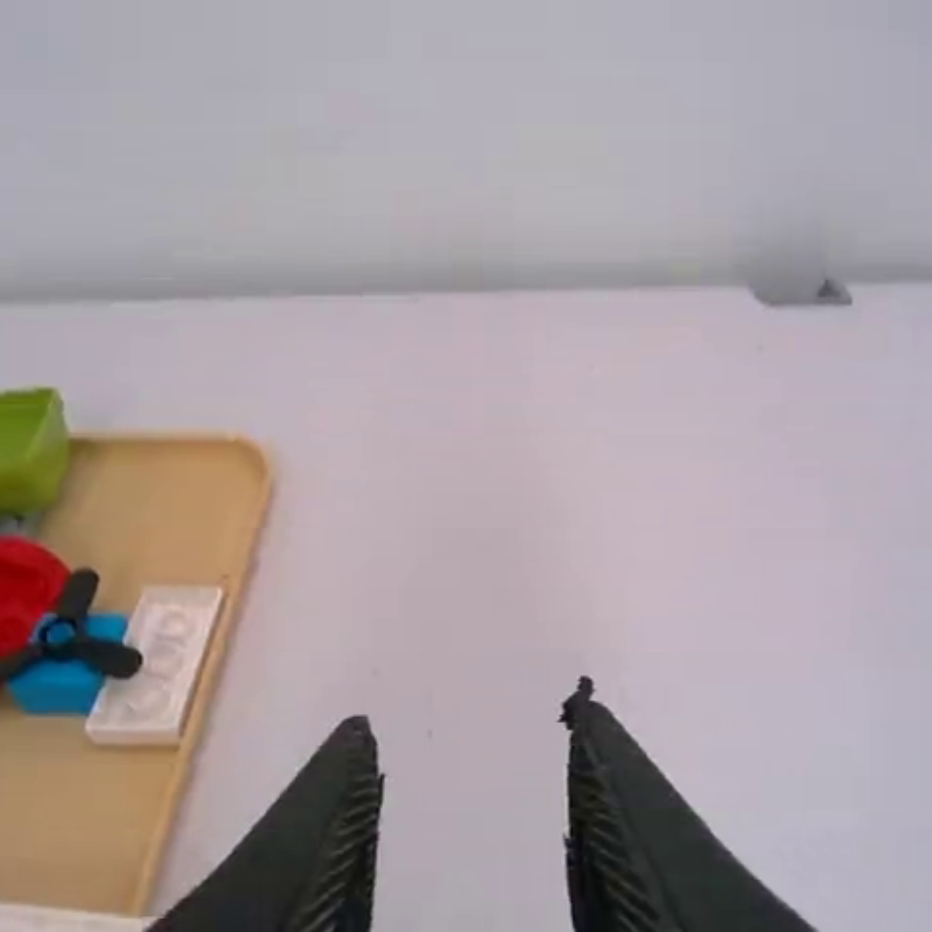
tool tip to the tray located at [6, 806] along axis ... 4.1 inches
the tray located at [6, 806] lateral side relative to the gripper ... Left
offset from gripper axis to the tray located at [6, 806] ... Left 6.0 inches, down 5.3 inches
